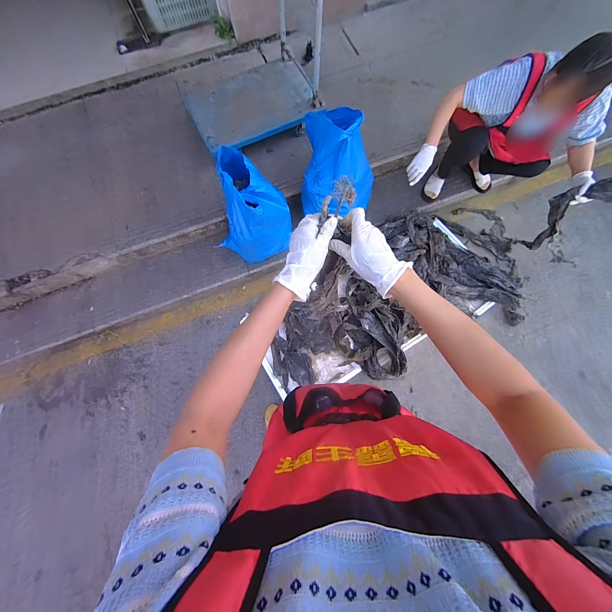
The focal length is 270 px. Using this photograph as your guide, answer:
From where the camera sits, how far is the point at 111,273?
151.6 cm

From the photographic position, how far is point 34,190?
1485mm

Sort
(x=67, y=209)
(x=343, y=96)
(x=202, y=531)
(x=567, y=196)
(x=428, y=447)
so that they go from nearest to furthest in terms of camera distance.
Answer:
1. (x=202, y=531)
2. (x=428, y=447)
3. (x=567, y=196)
4. (x=67, y=209)
5. (x=343, y=96)

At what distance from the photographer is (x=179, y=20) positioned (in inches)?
67.64

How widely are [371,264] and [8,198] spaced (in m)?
2.127

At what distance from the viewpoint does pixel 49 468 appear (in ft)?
4.579

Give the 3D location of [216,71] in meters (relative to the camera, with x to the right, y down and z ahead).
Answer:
(-0.567, -1.488, 1.684)

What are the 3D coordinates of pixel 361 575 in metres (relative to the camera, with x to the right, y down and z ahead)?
(0.039, 0.188, 0.185)

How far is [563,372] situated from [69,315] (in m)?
2.780

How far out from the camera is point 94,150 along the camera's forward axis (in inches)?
61.97

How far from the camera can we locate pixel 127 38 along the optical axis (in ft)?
5.691

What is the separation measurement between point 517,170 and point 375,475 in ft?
5.550

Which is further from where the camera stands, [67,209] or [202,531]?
[67,209]

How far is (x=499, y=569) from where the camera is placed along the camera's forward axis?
16.9 centimetres

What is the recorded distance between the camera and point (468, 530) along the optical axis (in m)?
0.190

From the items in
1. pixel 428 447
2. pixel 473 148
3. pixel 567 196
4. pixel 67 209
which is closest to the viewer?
pixel 428 447

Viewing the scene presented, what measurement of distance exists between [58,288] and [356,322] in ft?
5.405

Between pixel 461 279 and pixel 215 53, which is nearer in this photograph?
pixel 461 279

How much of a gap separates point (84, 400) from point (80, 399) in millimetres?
29

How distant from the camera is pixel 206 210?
4.761 feet

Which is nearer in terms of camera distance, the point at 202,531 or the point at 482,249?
the point at 202,531

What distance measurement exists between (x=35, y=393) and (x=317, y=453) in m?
1.949

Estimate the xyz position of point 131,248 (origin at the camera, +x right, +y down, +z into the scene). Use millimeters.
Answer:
(-929, -307, 1413)
